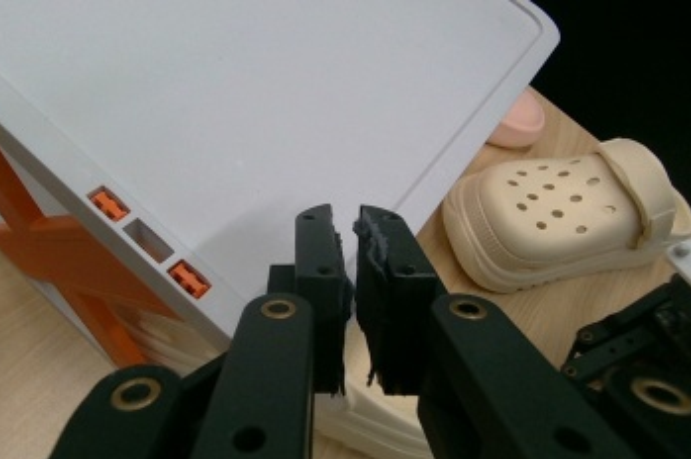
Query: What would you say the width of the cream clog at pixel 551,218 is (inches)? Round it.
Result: Around 4 inches, I'd say.
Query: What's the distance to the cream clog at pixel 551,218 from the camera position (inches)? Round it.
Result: About 12 inches.
